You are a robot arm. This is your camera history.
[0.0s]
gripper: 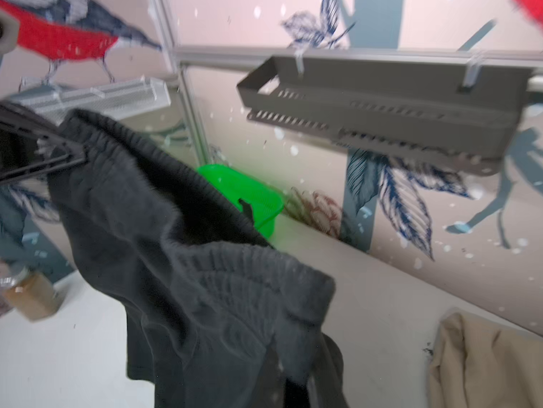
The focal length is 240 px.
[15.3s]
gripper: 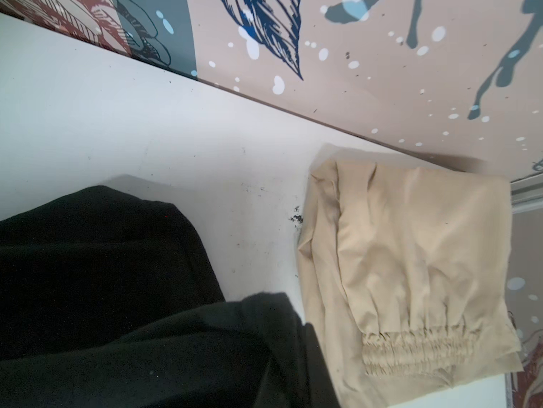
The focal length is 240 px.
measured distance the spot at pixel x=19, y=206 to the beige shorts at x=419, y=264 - 43.6 centimeters
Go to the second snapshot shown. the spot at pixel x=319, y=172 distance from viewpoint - 31.7 centimeters
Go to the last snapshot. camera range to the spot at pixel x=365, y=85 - 29.8 centimeters
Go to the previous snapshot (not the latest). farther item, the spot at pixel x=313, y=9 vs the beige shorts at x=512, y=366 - the spot at pixel x=313, y=9
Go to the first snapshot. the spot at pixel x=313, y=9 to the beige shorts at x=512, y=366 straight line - 65.4 centimeters
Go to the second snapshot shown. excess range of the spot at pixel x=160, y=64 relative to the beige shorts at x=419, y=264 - 7.4 centimeters
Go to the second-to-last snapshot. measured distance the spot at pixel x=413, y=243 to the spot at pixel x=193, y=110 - 74.7 centimeters
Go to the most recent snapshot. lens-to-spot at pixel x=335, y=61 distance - 28.0 centimeters
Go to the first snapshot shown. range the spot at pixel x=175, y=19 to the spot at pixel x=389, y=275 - 83.6 centimeters
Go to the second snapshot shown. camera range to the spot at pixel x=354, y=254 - 29.1 centimeters
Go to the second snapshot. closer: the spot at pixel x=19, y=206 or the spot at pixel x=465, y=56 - the spot at pixel x=465, y=56
